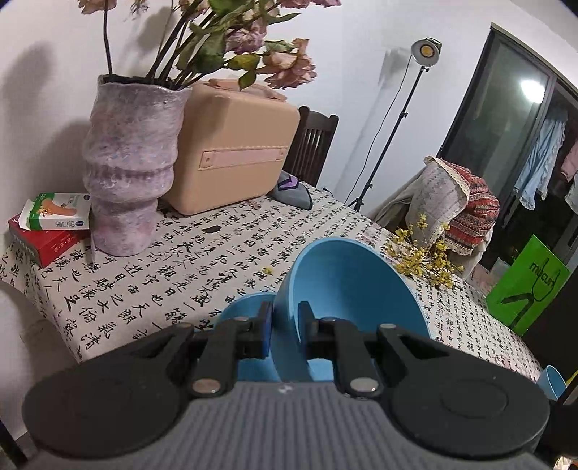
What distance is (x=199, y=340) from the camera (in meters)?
0.090

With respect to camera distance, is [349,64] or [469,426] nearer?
[469,426]

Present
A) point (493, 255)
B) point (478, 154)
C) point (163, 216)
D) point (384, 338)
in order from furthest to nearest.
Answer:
point (493, 255)
point (478, 154)
point (163, 216)
point (384, 338)

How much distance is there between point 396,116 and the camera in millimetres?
1628

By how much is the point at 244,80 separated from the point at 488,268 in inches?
164.93

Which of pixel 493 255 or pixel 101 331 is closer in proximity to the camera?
pixel 101 331

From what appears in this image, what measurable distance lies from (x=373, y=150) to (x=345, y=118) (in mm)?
446

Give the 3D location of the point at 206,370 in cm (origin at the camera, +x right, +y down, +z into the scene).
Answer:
(-2.2, 3.5, 6.6)

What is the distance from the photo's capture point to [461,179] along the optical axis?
1.052 m

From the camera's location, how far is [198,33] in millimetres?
177

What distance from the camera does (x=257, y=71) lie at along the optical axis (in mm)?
299

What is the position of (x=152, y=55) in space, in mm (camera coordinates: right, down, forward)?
(-237, -328, 350)

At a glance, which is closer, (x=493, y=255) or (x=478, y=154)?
(x=478, y=154)

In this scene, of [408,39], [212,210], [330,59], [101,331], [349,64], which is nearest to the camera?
[101,331]

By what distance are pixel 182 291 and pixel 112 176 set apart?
179mm

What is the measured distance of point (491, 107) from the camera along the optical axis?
1.488 metres

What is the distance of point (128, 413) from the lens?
0.043 metres

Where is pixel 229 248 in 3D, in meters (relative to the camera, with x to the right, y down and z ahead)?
(-0.100, 0.014, 0.468)

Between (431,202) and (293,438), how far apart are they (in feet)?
4.156

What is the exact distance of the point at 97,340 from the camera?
0.237m

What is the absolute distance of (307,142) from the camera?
111.6 cm

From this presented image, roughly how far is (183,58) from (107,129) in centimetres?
11.8

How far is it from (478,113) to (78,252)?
2436 mm
